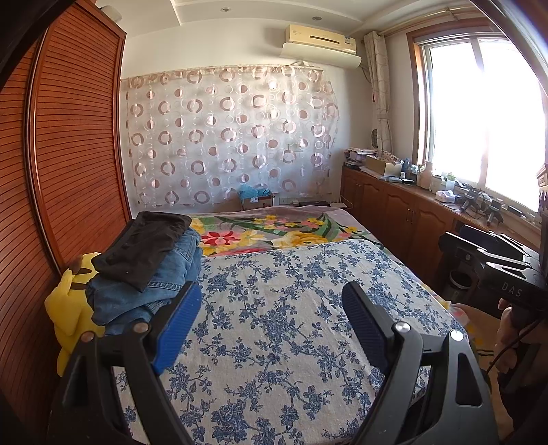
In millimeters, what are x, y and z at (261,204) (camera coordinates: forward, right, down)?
(2052, -104, -224)

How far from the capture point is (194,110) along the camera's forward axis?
1727 millimetres

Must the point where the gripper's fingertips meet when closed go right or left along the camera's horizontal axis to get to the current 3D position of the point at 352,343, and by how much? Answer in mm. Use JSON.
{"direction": "right", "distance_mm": 136}

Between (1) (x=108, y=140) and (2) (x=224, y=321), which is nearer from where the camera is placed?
(2) (x=224, y=321)

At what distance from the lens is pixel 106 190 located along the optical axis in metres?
0.87

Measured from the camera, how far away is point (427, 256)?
1.23m

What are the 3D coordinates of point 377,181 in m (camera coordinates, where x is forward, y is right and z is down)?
(1.743, 0.968, -0.423)

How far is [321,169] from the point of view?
2241 mm

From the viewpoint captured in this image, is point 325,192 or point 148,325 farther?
point 325,192

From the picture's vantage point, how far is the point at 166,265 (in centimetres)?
32.5

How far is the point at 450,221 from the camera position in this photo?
1018mm

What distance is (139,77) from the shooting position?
1418 mm

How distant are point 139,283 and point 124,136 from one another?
216.2cm

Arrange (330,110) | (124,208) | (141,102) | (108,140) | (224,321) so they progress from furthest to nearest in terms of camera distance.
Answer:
(330,110)
(141,102)
(124,208)
(108,140)
(224,321)

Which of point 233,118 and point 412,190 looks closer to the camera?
point 412,190

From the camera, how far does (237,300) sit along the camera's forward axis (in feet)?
1.33

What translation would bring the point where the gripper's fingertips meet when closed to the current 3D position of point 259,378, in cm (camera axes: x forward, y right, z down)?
(12.0, -1.9, 18.7)

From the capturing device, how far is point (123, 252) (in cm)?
31.5

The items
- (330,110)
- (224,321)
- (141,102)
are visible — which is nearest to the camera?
(224,321)

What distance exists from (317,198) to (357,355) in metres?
2.19

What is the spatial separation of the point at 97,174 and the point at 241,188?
4.989ft

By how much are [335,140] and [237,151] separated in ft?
3.58

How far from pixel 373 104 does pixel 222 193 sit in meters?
2.02

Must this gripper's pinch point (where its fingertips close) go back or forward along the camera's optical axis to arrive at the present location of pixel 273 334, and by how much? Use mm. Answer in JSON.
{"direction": "forward", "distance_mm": 199}

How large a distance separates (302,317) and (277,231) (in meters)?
0.95

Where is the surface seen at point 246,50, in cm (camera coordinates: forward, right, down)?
(158.0, -26.7, -181.1)

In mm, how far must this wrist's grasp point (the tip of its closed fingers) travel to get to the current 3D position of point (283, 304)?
292
